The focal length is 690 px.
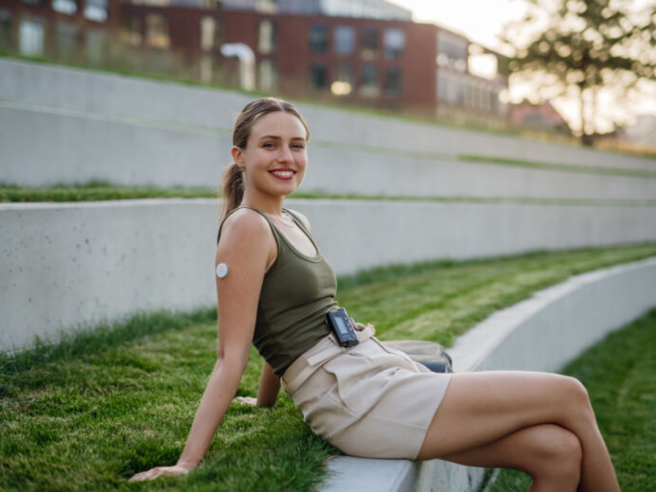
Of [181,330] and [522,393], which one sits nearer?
[522,393]

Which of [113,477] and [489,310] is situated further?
[489,310]

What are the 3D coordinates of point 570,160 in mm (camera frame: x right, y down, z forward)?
(6042, -2136, 17070)

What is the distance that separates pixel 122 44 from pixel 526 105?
61.1 ft

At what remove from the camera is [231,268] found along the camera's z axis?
2348mm

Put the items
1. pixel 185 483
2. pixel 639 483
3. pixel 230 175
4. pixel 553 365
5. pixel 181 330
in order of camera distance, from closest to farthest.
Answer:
1. pixel 185 483
2. pixel 230 175
3. pixel 639 483
4. pixel 181 330
5. pixel 553 365

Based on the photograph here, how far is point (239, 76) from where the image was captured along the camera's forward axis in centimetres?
1467

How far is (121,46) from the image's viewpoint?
40.1 ft

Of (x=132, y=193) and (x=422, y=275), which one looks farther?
(x=422, y=275)

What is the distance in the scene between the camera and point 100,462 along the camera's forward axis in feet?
8.35

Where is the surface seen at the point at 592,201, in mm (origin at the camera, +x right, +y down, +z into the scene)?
(5524, -940, 14313)

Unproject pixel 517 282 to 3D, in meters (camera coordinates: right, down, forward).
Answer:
(1.98, 0.38, 7.17)

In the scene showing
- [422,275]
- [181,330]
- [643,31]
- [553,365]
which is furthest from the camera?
[643,31]

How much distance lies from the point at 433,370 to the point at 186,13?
3870cm

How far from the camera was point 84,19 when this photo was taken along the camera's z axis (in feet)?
95.4

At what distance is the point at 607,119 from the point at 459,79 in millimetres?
23822

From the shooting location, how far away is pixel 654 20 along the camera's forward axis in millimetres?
22614

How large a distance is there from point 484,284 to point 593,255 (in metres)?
4.14

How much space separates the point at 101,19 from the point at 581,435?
104 feet

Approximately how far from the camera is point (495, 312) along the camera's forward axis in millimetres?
5610

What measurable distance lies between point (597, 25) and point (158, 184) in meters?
20.5

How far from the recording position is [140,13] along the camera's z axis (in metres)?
38.3

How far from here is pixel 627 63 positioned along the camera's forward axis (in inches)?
912
